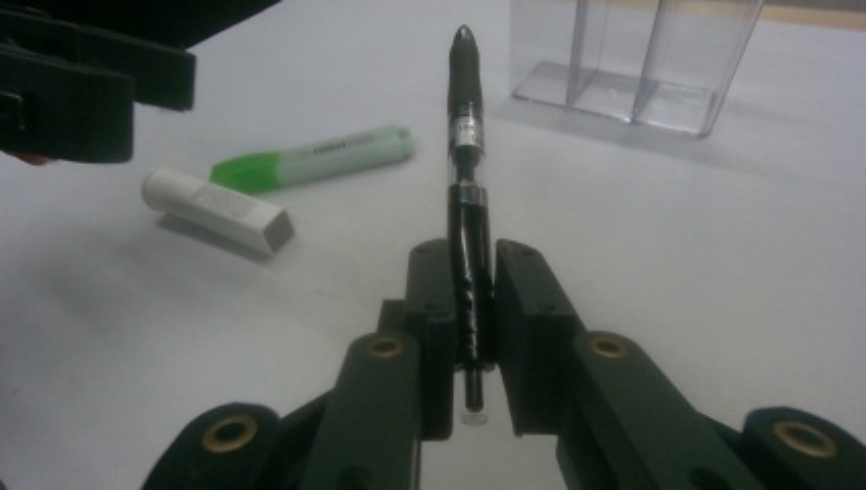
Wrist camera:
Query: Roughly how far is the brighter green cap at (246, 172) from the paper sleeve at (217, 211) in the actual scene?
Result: roughly 1.6 inches
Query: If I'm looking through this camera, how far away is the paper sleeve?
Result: Looks like 8.8 inches.
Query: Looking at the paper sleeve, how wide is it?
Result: I'd put it at 0.9 inches.
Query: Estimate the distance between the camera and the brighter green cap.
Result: Roughly 10.2 inches from the viewpoint.
